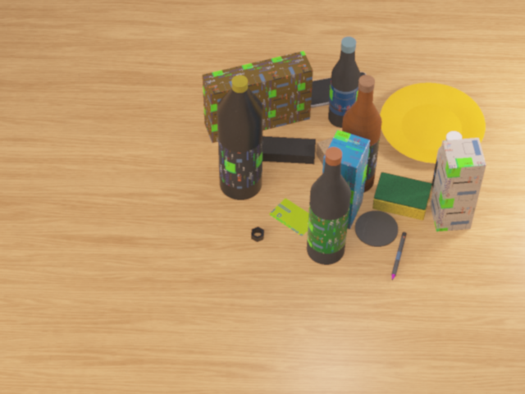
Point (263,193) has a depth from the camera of 253 centimetres.
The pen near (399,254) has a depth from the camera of 243 centimetres.
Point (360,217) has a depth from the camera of 249 centimetres.
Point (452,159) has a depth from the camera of 232 centimetres.
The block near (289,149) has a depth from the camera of 256 centimetres.
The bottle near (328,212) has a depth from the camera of 228 centimetres.
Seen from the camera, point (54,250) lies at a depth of 244 centimetres.
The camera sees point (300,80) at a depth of 254 centimetres.
